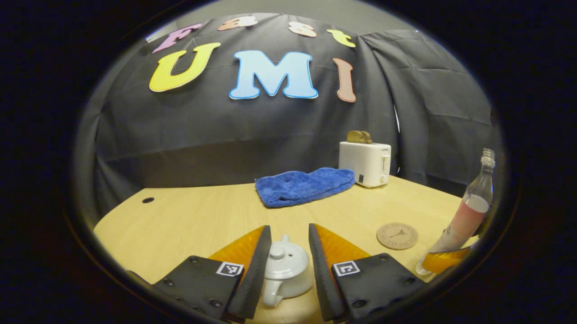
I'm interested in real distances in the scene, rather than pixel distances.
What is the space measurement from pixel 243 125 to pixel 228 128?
5.7cm

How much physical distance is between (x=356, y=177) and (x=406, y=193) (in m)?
0.210

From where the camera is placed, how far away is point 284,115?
0.544 metres

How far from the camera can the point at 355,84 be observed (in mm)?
615

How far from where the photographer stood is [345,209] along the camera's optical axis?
335 mm

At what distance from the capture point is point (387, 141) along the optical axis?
0.654 m

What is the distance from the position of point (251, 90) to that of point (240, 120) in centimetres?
15.2

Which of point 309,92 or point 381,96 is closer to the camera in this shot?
point 309,92

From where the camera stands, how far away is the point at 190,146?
1.528 ft

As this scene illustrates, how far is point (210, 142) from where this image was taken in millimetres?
488

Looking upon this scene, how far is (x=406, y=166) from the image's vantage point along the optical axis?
0.605 meters

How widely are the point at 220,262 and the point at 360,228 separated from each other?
27.8 cm

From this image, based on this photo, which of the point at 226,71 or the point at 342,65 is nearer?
the point at 226,71

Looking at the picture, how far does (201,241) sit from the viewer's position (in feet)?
0.697

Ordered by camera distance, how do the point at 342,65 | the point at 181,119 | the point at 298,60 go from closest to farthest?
the point at 181,119 → the point at 298,60 → the point at 342,65

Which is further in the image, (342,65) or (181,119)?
(342,65)

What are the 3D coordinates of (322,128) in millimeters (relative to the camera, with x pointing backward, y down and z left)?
(-605, -198, -156)

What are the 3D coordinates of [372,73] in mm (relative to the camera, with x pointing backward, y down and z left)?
(-582, -655, -519)

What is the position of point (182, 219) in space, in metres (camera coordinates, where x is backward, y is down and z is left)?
(-0.276, 0.155, 0.272)

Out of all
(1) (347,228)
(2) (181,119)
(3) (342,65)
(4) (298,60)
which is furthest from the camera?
(3) (342,65)

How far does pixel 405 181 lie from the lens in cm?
47.7

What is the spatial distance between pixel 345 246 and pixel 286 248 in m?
0.059

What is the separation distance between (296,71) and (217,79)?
13.74 inches
